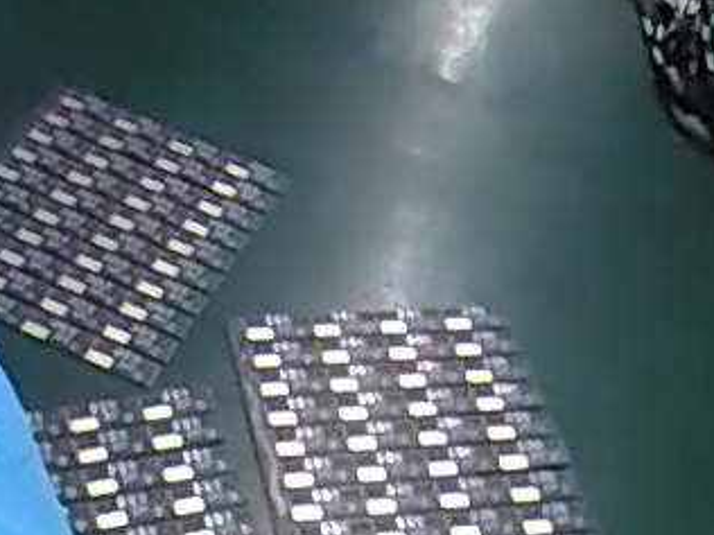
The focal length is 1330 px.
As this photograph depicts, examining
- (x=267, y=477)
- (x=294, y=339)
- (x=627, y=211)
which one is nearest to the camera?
(x=267, y=477)

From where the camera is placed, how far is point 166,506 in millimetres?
332

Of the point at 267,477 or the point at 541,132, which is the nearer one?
the point at 267,477

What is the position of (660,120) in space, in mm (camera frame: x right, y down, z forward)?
(108, -52, 494)

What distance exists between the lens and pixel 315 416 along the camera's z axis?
14.29 inches

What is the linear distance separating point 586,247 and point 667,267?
28 millimetres

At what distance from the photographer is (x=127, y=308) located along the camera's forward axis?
37.9 centimetres

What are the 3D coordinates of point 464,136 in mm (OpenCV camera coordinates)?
(38, -47, 483)

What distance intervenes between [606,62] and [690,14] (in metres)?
0.066

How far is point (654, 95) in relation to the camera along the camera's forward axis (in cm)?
50.2

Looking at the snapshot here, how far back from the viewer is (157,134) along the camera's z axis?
1.404ft

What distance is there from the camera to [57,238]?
0.392 meters

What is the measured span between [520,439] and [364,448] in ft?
0.145

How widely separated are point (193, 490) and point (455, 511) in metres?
0.069

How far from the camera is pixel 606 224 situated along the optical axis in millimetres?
470

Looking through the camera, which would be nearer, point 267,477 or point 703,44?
point 267,477

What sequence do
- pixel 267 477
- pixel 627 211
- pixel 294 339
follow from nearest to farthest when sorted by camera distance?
1. pixel 267 477
2. pixel 294 339
3. pixel 627 211

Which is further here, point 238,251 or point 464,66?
point 464,66

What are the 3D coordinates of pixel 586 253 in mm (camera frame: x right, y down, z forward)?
(79, -4, 472)

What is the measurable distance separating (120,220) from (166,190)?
20mm

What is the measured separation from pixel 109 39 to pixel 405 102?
5.02 inches

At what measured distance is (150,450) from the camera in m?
0.342

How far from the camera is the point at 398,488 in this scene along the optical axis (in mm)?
349
